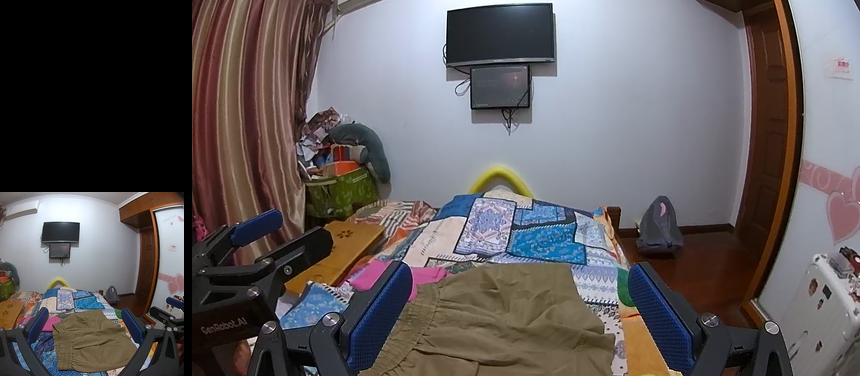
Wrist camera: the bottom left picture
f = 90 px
Prompt: The olive pants near 93,340 or the pink cloth near 50,323: which one is farther away from the camera?
Response: The pink cloth.

Prompt: Quick one: depth of the spot at 22,285?
Response: 54.5 inches.

Prompt: Report the point-to-point distance between the pink cloth near 50,323 and the spot at 62,229.
Response: 62.0 inches.

Prompt: How far back from the lens is the spot at 89,329?
Response: 17.3 inches.

Prompt: Work out how far the spot at 62,229 is from the camera's viewpoint.
Response: 52.8 inches.

